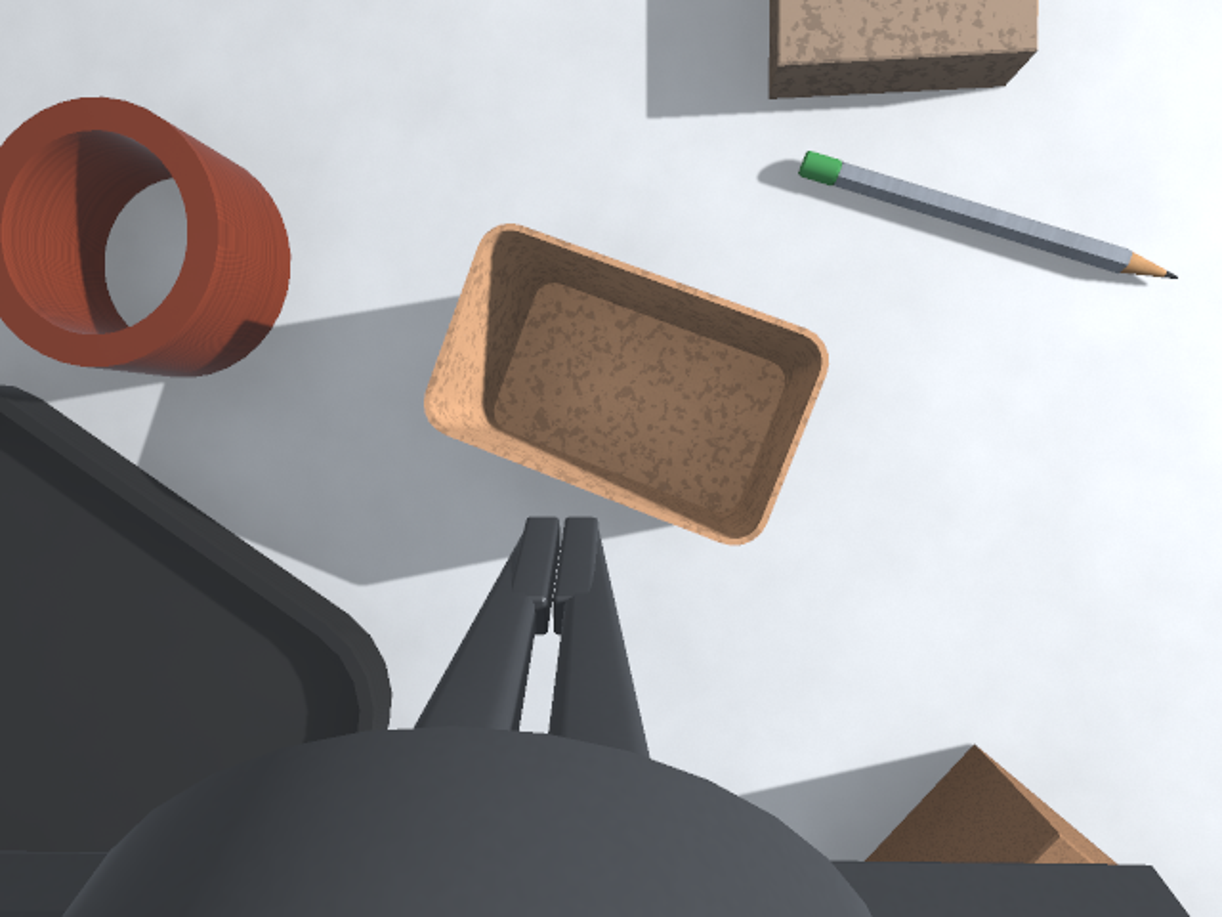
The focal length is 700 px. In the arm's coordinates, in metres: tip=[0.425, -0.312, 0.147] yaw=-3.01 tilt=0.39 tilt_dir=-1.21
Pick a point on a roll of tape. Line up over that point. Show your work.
Roll of tape: at (73, 222)
Spot straight below the gripper: (610, 494)
Gap right in the picture ≈ -0.233 m
Gap up in the picture ≈ 0.107 m
Picture right, in the arm's axes = (cos(yaw), sin(yaw)) = (cos(-3.01), sin(-3.01)) = (-0.991, -0.131)
Picture up, in the arm's axes = (-sin(yaw), cos(yaw)) = (0.131, -0.991)
Move = gap right · picture right + gap up · picture up = -0.233 · (-0.991, -0.131) + 0.107 · (0.131, -0.991) = (0.245, -0.076) m
Goal = tip + move = (0.425, -0.312) + (0.245, -0.076) = (0.670, -0.388) m
Length of the move = √(0.245² + (-0.076)²) = 0.257 m
Lined up before moving (within 0.02 m)? 0.257 ≥ 0.02, so no
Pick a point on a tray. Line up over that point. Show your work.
Tray: at (146, 642)
Spot straight below the gripper: (610, 494)
Gap right in the picture ≈ -0.217 m
Gap up in the picture ≈ -0.075 m
Picture right, in the arm's axes = (cos(yaw), sin(yaw)) = (cos(-3.01), sin(-3.01)) = (-0.991, -0.131)
Picture up, in the arm's axes = (-sin(yaw), cos(yaw)) = (0.131, -0.991)
Move = gap right · picture right + gap up · picture up = -0.217 · (-0.991, -0.131) + (-0.075) · (0.131, -0.991) = (0.205, 0.103) m
Goal = tip + move = (0.425, -0.312) + (0.205, 0.103) = (0.630, -0.209) m
Length of the move = √(0.205² + 0.103²) = 0.229 m
Lined up before moving (within 0.02 m)? 0.229 ≥ 0.02, so no
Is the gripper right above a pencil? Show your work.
Pencil: at (978, 216)
Spot straight below the gripper: (610, 494)
Gap right in the picture ≈ 0.135 m
Gap up in the picture ≈ 0.102 m
Picture right, in the arm's axes = (cos(yaw), sin(yaw)) = (cos(-3.01), sin(-3.01)) = (-0.991, -0.131)
Picture up, in the arm's axes = (-sin(yaw), cos(yaw)) = (0.131, -0.991)
Move = gap right · picture right + gap up · picture up = 0.135 · (-0.991, -0.131) + 0.102 · (0.131, -0.991) = (-0.120, -0.119) m
Goal = tip + move = (0.425, -0.312) + (-0.120, -0.119) = (0.305, -0.431) m
Length of the move = √((-0.120)² + (-0.119)²) = 0.169 m
Lined up (within 0.02 m)? 0.169 ≥ 0.02, so no
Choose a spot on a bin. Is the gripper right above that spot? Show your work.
Bin: at (625, 383)
Spot straight below the gripper: (610, 494)
Gap right in the picture ≈ -0.002 m
Gap up in the picture ≈ 0.041 m
Picture right, in the arm's axes = (cos(yaw), sin(yaw)) = (cos(-3.01), sin(-3.01)) = (-0.991, -0.131)
Picture up, in the arm's axes = (-sin(yaw), cos(yaw)) = (0.131, -0.991)
Move = gap right · picture right + gap up · picture up = -0.002 · (-0.991, -0.131) + 0.041 · (0.131, -0.991) = (0.007, -0.040) m
Goal = tip + move = (0.425, -0.312) + (0.007, -0.040) = (0.432, -0.352) m
Length of the move = √(0.007² + (-0.040)²) = 0.041 m
Lined up (within 0.02 m)? 0.041 ≥ 0.02, so no
